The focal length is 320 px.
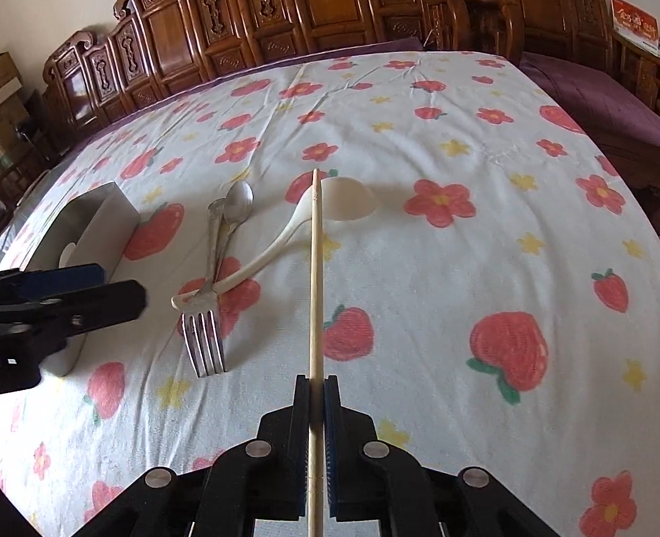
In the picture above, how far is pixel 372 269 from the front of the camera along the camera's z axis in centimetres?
20.7

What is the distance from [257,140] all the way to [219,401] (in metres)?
0.302

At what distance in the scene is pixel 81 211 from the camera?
1.041 ft

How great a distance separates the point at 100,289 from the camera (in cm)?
11.2

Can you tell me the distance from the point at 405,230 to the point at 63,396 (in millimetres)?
316

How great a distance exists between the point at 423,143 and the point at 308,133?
0.129 metres

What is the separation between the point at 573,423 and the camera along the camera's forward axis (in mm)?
119

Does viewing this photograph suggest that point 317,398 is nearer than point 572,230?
Yes

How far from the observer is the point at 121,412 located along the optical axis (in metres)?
0.174

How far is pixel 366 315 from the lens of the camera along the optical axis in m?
0.187

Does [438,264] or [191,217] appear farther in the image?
[191,217]

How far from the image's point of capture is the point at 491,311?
0.171 meters

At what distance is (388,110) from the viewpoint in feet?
1.141

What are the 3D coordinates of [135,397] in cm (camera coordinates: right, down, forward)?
(-13.5, 8.6, 18.0)

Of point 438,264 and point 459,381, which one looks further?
point 438,264

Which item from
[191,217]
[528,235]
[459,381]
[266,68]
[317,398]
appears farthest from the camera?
[266,68]

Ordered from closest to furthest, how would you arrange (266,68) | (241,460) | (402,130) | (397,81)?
(241,460) < (402,130) < (397,81) < (266,68)

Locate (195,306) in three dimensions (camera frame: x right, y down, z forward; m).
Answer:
(-0.088, 0.023, 0.195)

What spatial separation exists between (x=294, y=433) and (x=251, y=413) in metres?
0.092

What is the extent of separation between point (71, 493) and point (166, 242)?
240 millimetres

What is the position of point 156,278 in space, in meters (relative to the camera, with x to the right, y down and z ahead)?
(-0.149, 0.005, 0.248)

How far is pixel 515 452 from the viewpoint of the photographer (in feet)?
0.395

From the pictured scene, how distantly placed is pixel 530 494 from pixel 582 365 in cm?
8.0
